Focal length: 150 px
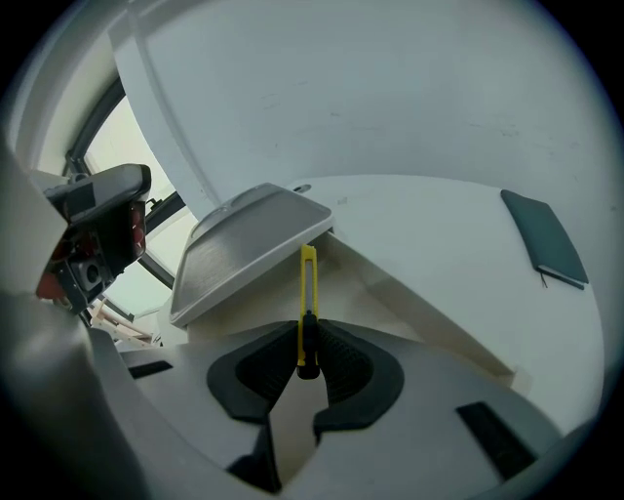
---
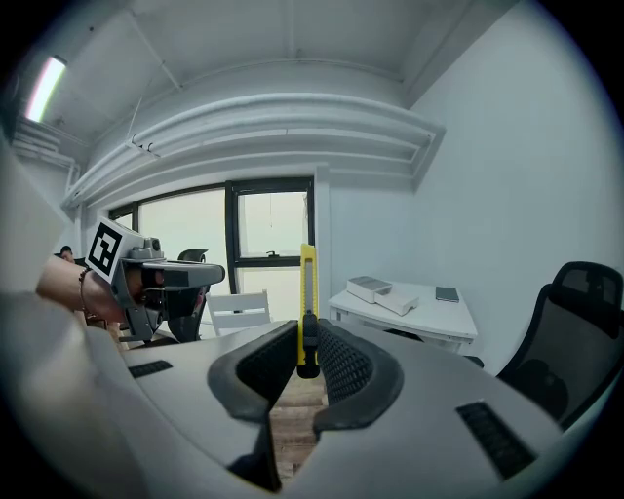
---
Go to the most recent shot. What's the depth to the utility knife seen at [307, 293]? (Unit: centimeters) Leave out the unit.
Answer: 11.7
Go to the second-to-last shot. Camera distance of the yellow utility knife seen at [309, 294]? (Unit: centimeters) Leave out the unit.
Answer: 11.2
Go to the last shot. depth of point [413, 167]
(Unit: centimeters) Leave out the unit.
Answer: 125.3
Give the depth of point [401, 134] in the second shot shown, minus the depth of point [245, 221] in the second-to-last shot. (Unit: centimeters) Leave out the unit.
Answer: 76.3
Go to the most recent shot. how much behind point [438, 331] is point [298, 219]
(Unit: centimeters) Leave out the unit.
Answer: 106.6
